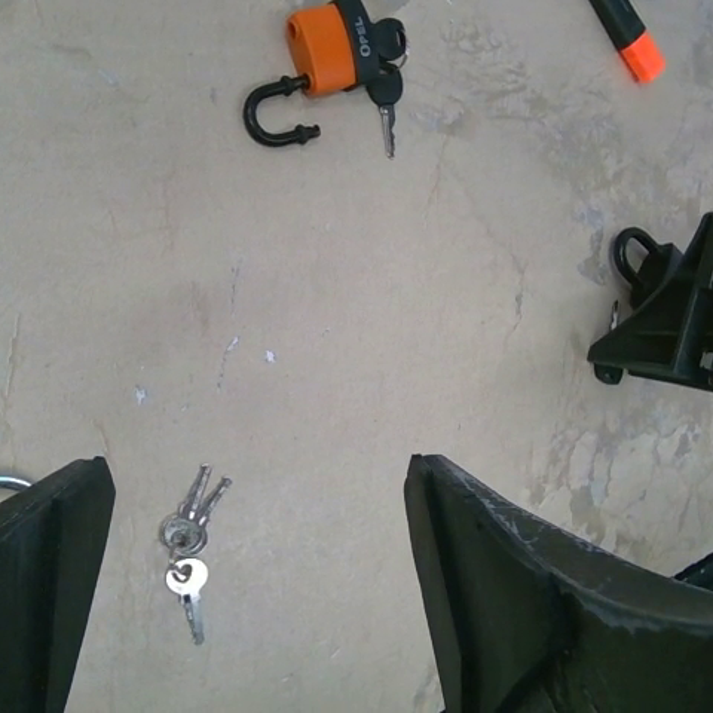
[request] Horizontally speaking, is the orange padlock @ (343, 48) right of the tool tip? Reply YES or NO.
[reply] YES.
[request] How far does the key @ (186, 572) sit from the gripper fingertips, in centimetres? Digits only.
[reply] 18.2
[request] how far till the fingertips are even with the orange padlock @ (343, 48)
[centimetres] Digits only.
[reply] 26.9
